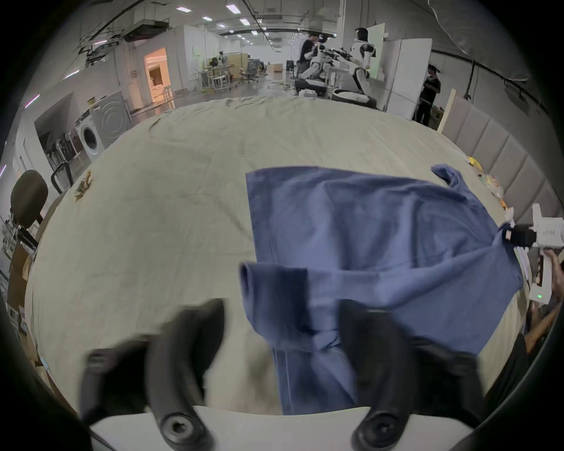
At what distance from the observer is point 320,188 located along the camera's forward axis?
0.200 meters

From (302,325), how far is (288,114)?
0.518 meters

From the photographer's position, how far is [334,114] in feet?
1.560

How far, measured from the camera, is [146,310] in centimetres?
11.7

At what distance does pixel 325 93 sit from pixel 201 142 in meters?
3.824

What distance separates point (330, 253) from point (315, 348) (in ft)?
0.279

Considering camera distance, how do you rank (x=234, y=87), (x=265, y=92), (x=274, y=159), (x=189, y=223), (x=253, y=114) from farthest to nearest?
(x=234, y=87), (x=265, y=92), (x=253, y=114), (x=274, y=159), (x=189, y=223)

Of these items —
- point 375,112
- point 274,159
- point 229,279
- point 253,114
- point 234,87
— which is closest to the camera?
point 229,279

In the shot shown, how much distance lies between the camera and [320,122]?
0.400 m

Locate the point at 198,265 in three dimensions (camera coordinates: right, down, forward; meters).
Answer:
(-0.084, 0.040, 0.152)

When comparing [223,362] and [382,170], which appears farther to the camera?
[382,170]

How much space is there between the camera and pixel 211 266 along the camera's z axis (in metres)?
0.152

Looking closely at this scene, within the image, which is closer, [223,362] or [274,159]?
[223,362]

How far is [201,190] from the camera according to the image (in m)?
0.215

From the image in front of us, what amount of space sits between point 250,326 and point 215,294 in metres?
0.042

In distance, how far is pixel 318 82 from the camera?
2671mm

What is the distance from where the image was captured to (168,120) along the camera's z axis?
47.3cm

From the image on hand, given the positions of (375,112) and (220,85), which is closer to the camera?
(375,112)

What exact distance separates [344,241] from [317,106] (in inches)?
24.23

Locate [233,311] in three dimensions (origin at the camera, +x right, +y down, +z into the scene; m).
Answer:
(-0.042, 0.073, 0.129)

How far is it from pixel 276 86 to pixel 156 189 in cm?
548.5

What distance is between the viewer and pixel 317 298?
4.61 inches

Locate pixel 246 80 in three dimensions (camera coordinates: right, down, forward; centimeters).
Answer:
(-128.3, -515.2, 436.1)
